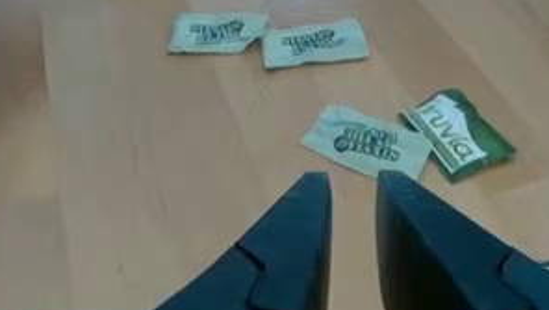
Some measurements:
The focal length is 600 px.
The depth of the green sachet at (470, 145) is 30.2 centimetres.
From the image, the width of the green sachet at (470, 145) is estimated at 4.7 centimetres.
